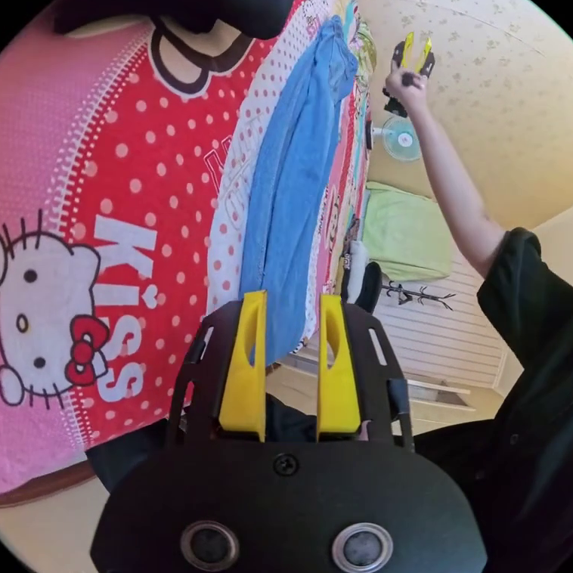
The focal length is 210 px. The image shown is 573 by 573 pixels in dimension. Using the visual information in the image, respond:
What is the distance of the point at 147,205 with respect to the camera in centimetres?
13.4

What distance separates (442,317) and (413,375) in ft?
2.629

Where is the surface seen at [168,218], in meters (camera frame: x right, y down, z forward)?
(-0.096, -0.056, 0.154)

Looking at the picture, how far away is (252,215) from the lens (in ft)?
0.858

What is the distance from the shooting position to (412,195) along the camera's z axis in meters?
2.045

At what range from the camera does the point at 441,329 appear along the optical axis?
2.143 m

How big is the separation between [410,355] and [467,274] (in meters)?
1.247

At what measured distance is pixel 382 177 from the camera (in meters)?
2.028

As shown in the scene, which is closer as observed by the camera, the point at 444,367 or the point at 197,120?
the point at 197,120

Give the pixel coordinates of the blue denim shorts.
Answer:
[292, 178]

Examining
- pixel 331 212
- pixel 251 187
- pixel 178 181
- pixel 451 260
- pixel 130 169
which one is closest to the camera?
pixel 130 169

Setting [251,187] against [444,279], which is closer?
[251,187]

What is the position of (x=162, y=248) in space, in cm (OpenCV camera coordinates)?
(-9.9, -3.1, 15.4)

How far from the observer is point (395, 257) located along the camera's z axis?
6.999ft

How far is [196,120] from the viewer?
0.496ft

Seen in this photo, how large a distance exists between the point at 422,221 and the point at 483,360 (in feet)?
6.416

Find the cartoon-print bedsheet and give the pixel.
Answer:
[103,232]

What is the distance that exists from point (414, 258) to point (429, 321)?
0.802m

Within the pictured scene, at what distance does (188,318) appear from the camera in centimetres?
19.2
